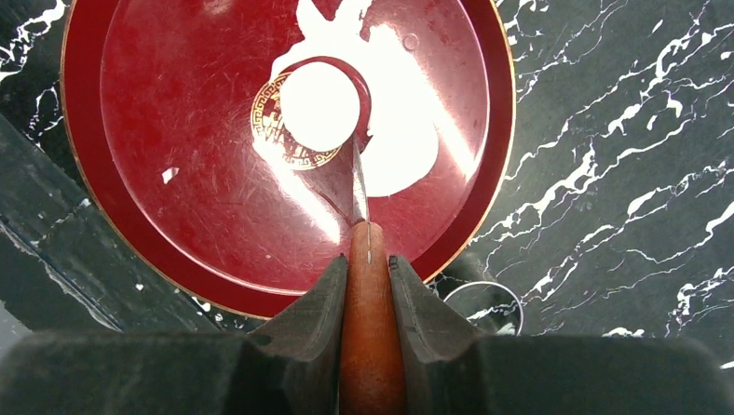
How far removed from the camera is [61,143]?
0.984ft

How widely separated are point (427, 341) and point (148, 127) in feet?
0.95

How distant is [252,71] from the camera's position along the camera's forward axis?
0.28 m

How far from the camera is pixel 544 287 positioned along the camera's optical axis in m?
0.34

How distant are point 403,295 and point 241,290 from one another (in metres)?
0.25

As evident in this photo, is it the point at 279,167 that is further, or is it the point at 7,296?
the point at 7,296

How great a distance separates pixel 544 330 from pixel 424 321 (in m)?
0.32

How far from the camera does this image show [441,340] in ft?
0.24

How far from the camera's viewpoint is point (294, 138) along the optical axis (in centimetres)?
29.7

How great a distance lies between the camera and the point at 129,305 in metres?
0.34

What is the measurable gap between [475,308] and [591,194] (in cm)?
13.4

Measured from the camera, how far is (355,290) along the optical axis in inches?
4.56

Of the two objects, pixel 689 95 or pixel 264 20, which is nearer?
pixel 264 20

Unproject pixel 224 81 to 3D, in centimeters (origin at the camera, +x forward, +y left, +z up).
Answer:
(28.6, 10.0, 8.9)

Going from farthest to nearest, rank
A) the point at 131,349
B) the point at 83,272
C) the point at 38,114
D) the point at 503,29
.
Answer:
the point at 83,272, the point at 38,114, the point at 503,29, the point at 131,349

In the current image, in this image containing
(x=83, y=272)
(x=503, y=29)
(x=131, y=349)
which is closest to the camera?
(x=131, y=349)

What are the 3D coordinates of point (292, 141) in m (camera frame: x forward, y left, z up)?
(0.297, 0.055, 0.048)

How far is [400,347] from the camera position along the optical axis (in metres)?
0.08

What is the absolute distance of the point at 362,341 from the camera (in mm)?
96

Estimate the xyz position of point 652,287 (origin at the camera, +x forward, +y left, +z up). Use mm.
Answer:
(344, -250, -71)

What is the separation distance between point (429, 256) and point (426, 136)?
0.09m

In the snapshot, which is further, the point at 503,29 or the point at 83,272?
the point at 83,272

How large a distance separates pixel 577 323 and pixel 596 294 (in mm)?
31
